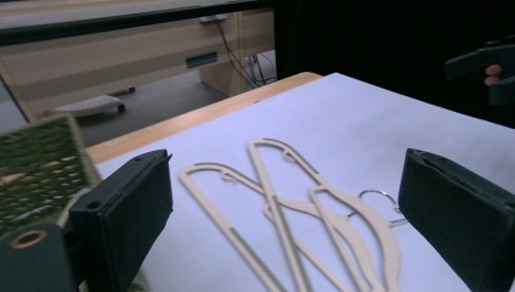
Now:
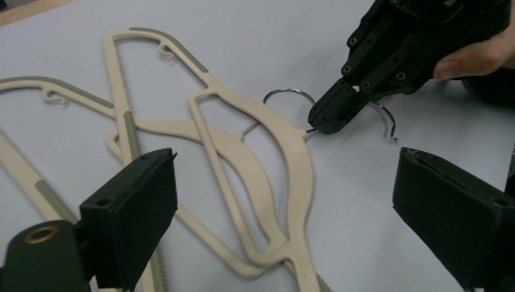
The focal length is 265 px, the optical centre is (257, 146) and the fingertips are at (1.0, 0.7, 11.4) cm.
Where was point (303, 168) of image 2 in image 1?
[391, 246]
